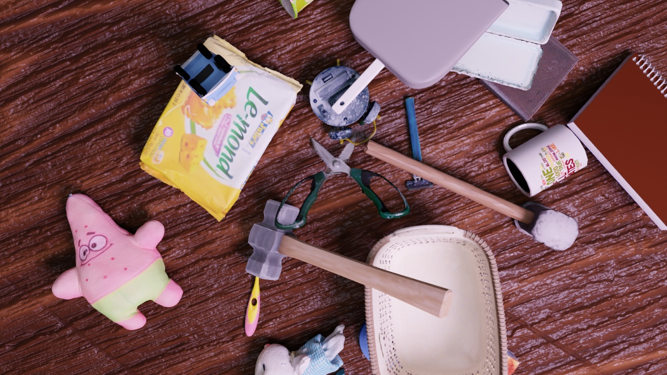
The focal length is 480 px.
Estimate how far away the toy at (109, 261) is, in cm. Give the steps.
Edge pixels: (68, 197), (178, 302)
Real size: about 23.8 cm
Size in pixels = sqrt((178 - 68)^2 + (302 - 197)^2) = 152 px
Depth = focal length * real size / size in pixels = 480 * 23.8 / 152 = 75.2 cm
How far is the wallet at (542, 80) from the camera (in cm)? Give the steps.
Edge pixels: (558, 40), (502, 102)
Real size: about 12.5 cm
Size in pixels = sqrt((558 - 502)^2 + (102 - 40)^2) = 84 px
Depth = focal length * real size / size in pixels = 480 * 12.5 / 84 = 71.4 cm
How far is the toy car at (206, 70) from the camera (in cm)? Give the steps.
Edge pixels: (191, 56), (226, 92)
Real size: about 6.6 cm
Size in pixels = sqrt((226 - 191)^2 + (92 - 56)^2) = 50 px
Depth = focal length * real size / size in pixels = 480 * 6.6 / 50 = 63.4 cm
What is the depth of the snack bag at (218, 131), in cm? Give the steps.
Edge pixels: (256, 63), (180, 190)
Real size: about 22.5 cm
Size in pixels = sqrt((256 - 180)^2 + (190 - 63)^2) = 148 px
Depth = focal length * real size / size in pixels = 480 * 22.5 / 148 = 73.0 cm
